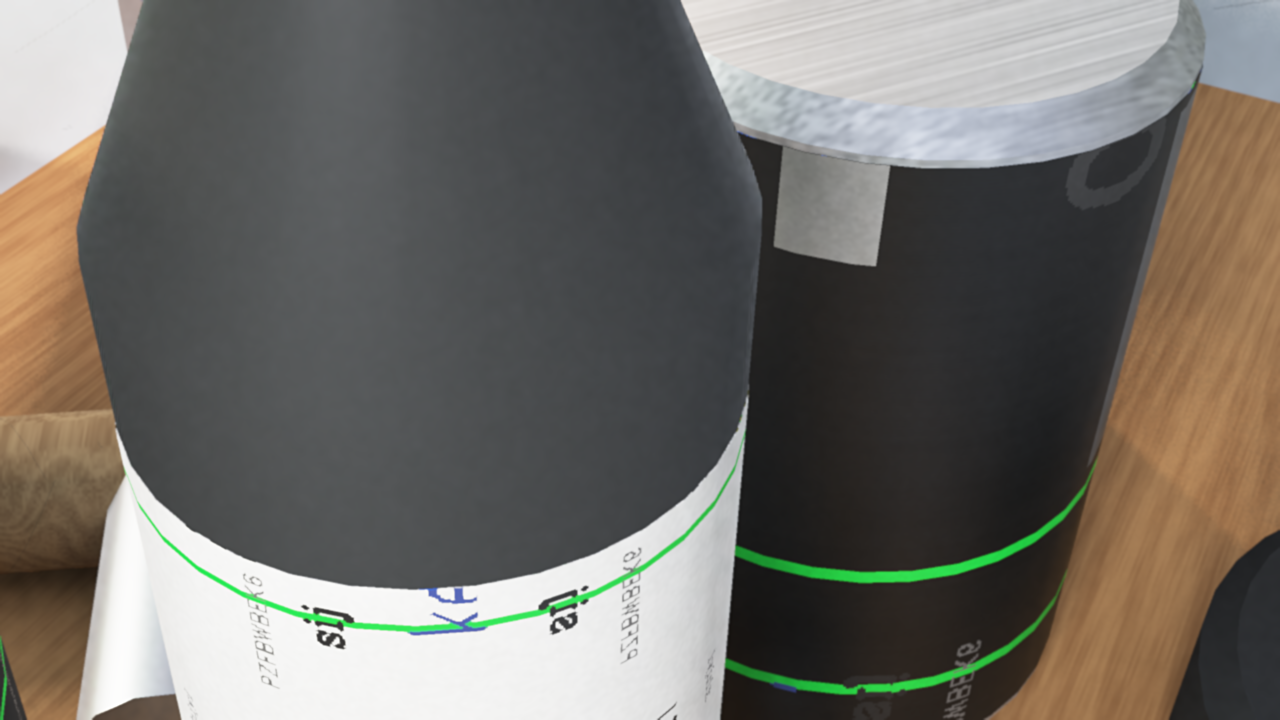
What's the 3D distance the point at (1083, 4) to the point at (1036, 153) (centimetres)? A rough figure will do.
3 centimetres.
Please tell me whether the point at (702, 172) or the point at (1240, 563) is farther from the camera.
The point at (1240, 563).
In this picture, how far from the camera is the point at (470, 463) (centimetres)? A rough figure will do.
12 centimetres.
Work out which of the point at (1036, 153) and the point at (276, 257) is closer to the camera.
The point at (276, 257).
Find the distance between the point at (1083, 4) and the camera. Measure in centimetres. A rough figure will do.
20 centimetres.
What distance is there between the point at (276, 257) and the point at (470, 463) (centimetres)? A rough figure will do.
2 centimetres.
